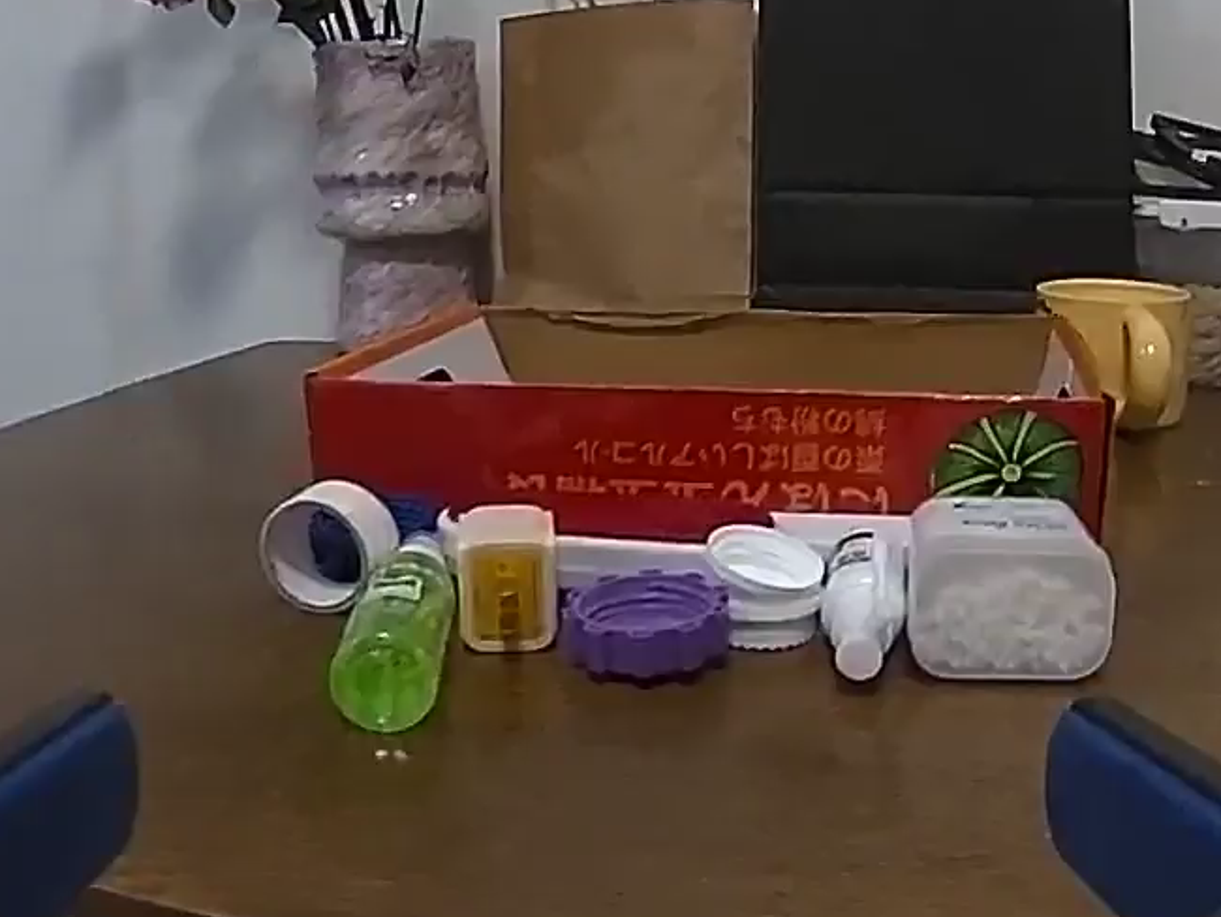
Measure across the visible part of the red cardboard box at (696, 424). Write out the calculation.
Real span ≈ 32.9 cm
Opposite edges: (306, 419), (1108, 431)
Apparent span = √((1108 − 306)² + (431 − 419)²) = 802 px
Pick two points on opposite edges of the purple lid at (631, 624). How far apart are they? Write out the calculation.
Real span ≈ 5.3 cm
Opposite edges: (562, 624), (727, 624)
Apparent span = 727 − 562 = 165 px
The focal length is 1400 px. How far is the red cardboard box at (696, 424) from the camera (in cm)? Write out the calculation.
Depth = focal length × real span / apparent span = 1400 × 32.9 / 802 = 57.4 cm
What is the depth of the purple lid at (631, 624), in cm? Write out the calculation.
Depth = focal length × real span / apparent span = 1400 × 5.3 / 165 = 45.0 cm
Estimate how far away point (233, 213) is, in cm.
119.8
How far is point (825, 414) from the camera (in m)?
0.536
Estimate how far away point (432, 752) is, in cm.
38.7
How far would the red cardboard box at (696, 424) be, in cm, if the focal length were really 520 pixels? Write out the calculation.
Depth = focal length × real span / apparent span = 520 × 32.9 / 802 = 21.3 cm
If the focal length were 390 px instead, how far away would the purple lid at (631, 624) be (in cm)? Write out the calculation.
Depth = focal length × real span / apparent span = 390 × 5.3 / 165 = 12.5 cm
